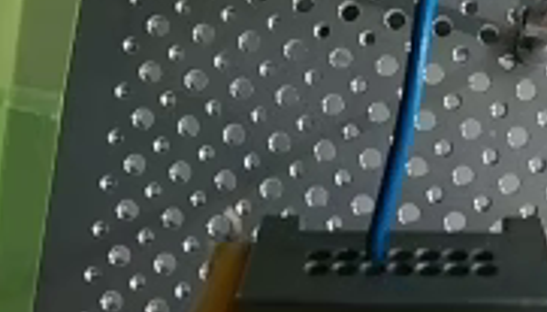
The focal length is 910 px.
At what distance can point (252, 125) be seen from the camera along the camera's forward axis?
393mm

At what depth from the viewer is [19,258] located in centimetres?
41.3

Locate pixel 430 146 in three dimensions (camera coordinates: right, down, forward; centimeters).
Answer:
(6.6, -0.4, 37.9)

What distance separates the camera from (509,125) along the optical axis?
0.37 metres

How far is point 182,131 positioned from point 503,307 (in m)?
0.29

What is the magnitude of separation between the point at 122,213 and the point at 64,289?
4.1 centimetres

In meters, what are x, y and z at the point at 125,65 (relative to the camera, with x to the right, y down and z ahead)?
(-0.063, -0.039, 0.401)

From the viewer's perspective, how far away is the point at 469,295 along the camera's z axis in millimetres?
115

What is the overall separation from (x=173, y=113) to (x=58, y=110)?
5.0cm

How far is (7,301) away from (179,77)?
0.12 meters

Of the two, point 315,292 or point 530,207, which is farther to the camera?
point 530,207

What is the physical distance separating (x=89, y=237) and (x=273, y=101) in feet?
0.33

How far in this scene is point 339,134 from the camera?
386 millimetres

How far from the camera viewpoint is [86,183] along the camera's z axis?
40.7cm

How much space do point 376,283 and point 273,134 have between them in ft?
0.90

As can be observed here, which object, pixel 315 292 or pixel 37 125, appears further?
pixel 37 125

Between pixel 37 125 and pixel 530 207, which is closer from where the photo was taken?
pixel 530 207

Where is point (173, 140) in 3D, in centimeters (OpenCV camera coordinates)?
(-4.2, -0.7, 39.9)

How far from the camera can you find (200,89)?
396mm

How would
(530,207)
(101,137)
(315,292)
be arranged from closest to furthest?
(315,292), (530,207), (101,137)

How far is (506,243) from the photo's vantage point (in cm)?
12.5

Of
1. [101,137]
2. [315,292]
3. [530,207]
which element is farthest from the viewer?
[101,137]

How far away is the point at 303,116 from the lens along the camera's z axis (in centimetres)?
38.9
